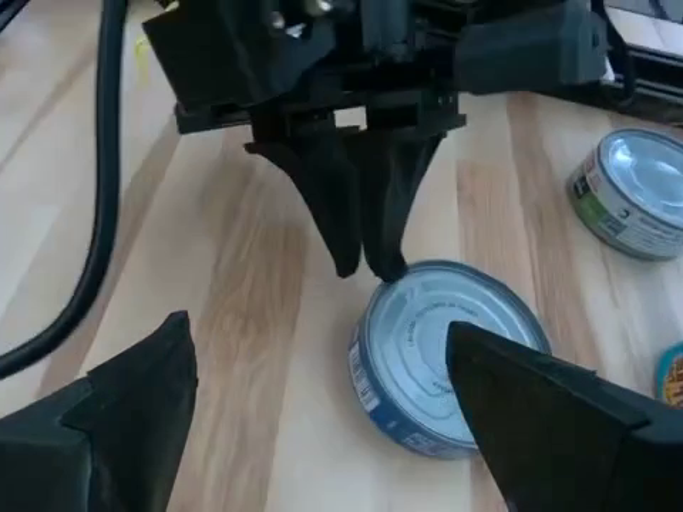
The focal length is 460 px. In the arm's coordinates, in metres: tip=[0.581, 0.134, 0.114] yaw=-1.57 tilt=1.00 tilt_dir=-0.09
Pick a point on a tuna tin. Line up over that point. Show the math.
Tuna tin: pixel (444, 293)
Spot straight below the gripper: (275, 452)
Offset right in the picture ≈ 0.073 m
Offset up in the picture ≈ 0.063 m
Picture right, in the arm's axes = (cos(yaw), sin(yaw)) = (cos(-1.57), sin(-1.57)) = (0.001, -1.000)
Picture up, in the arm's axes = (-sin(yaw), cos(yaw)) = (1.000, 0.001)
Move = offset right × picture right + offset up × picture up = 0.073 × (0.001, -1.000) + 0.063 × (1.000, 0.001) = (0.063, -0.073) m
Target = tip + move = (0.581, 0.134) + (0.063, -0.073) = (0.644, 0.061) m
Distance to move = √(0.063² + (-0.073)²) = 0.096 m
Already lined up (within 0.02 m)? 0.096 ≥ 0.02, so no
